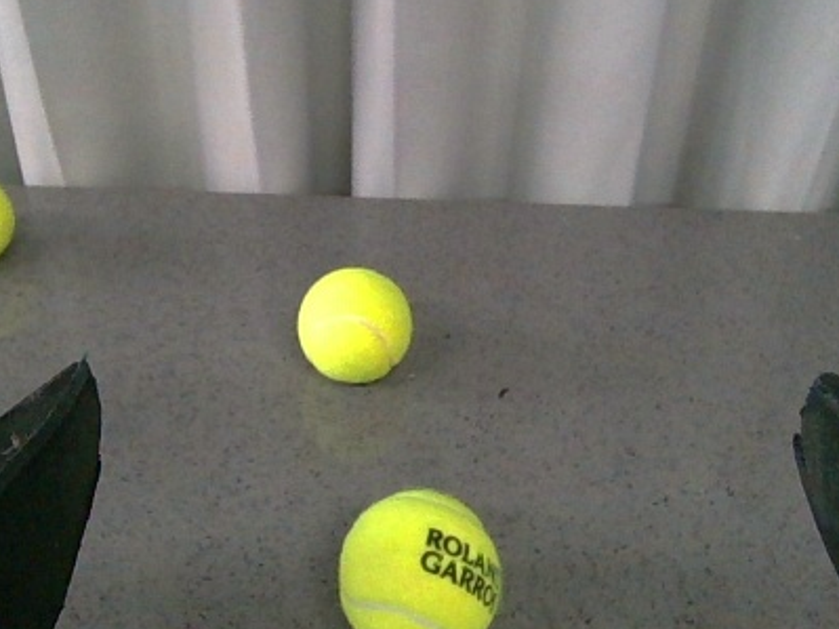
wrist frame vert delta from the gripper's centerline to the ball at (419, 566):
Down: 0.22 m
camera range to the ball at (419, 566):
0.33 m
